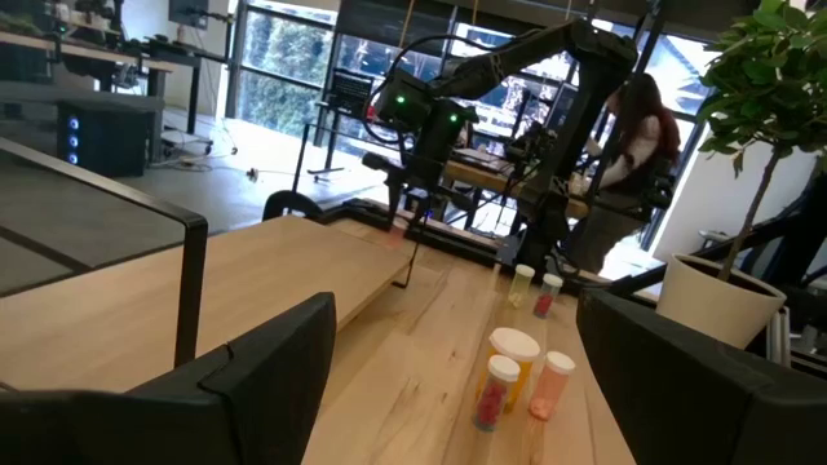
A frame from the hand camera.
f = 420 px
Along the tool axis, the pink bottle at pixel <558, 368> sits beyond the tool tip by nine inches.
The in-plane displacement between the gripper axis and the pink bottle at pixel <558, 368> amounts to five inches to the right and seven inches down.
